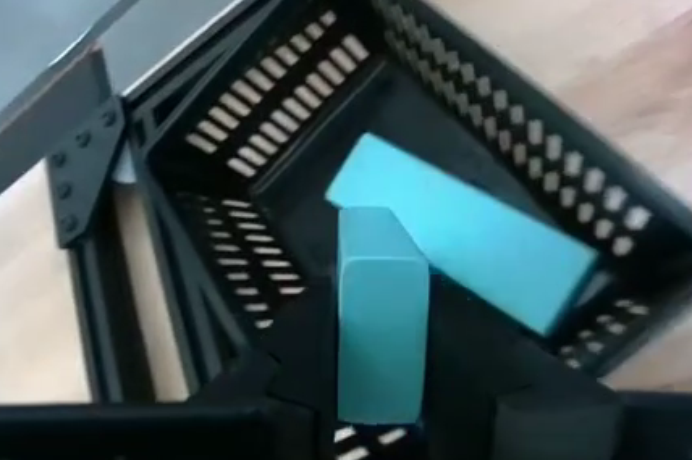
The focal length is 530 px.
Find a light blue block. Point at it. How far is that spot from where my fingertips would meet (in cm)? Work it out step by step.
Where the fingertips would meet: pixel (365, 300), depth ≈ 11.0 cm
Light blue block: pixel (382, 262), depth ≈ 8.6 cm
Ahead = object depth − fingertip depth = 8.6 − 11.0 = -2.4 cm
Right of the fingertips ≈ 0.1 cm
Down from the fingertips ≈ -1.0 cm
Straight-line distance = √(ahead² + right² + down²) = √((-2.4)² + 0.1² + (-1.0)²) = 2.6 cm
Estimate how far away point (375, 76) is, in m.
0.225
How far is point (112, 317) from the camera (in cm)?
24.9
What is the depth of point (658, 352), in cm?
15.4
